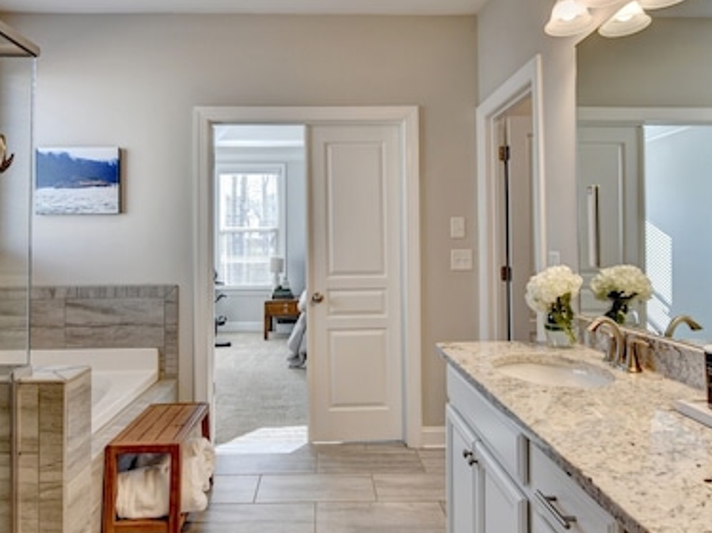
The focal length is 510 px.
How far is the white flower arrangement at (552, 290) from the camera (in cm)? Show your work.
Edge pixels: (525, 300), (582, 277)
Physical size ≈ 21.8 cm
Size in pixels = √((582 − 525)² + (300 − 277)²) = 61 px
Depth = focal length × physical size ÷ size in pixels = 510 × 21.8 ÷ 61 = 182.3 cm
